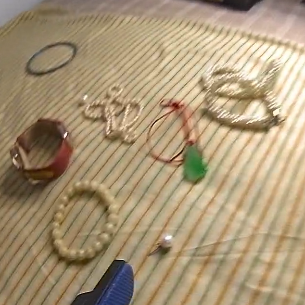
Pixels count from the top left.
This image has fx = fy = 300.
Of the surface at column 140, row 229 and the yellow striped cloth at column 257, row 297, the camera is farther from the surface at column 140, row 229.
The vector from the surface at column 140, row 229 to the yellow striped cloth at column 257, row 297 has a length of nine centimetres.
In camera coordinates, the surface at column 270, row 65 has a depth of twenty-seven centimetres.
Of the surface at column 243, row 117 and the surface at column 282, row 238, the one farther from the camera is the surface at column 243, row 117.
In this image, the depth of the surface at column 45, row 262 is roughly twenty centimetres.
